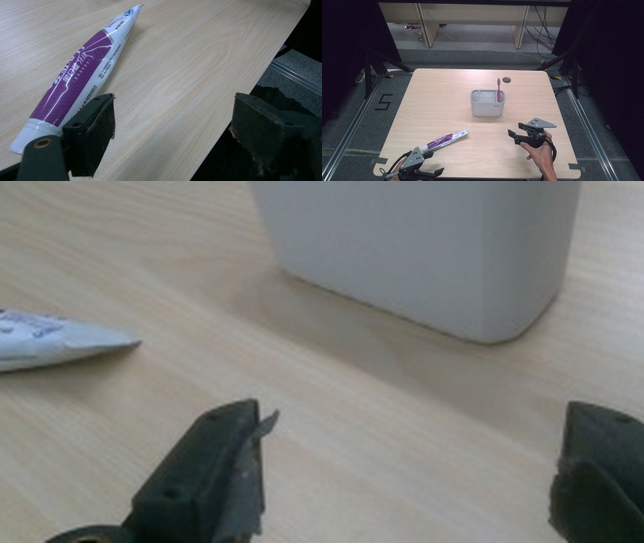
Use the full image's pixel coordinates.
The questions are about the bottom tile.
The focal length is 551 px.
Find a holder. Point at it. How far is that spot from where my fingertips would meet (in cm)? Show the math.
Where the fingertips would meet: at (403, 433), depth ~ 11.2 cm
Holder: at (420, 199), depth ~ 20.0 cm
Ahead = object depth - fingertip depth = 20.0 - 11.2 = 8.8 cm
Right of the fingertips ~ 1.3 cm
Down from the fingertips ~ -8.0 cm
Distance = sqrt(ahead**2 + right**2 + down**2) = sqrt(8.8**2 + 1.3**2 + (-8.0)**2) = 12.0 cm
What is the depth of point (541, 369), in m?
0.225
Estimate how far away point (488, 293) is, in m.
0.215
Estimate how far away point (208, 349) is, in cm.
26.5
